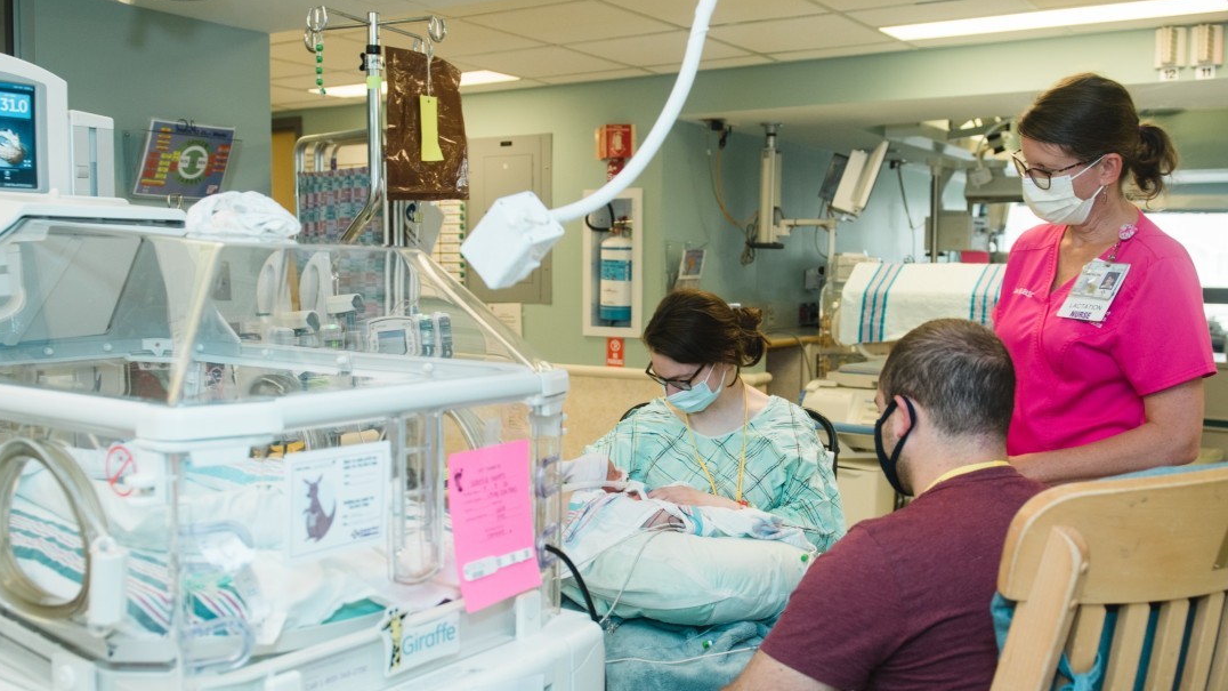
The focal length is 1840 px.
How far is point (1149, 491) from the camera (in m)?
2.338
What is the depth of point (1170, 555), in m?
2.363
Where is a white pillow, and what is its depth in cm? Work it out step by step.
Position in the image: (693, 579)
Opposite edges: (564, 585), (802, 576)
Size in the image = sqrt((802 - 564)^2 + (585 - 576)^2) = 238 px
True size ≈ 40.6 cm
Depth = focal length * true size / size in the image = 1840 * 40.6 / 238 = 313.9 cm
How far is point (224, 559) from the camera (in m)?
2.266
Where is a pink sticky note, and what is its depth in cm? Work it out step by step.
Position in the image: (493, 523)
Opposite edges: (490, 448), (494, 603)
Size in the image = sqrt((494 - 490)^2 + (603 - 448)^2) = 155 px
True size ≈ 21.7 cm
Depth = focal length * true size / size in the image = 1840 * 21.7 / 155 = 257.6 cm
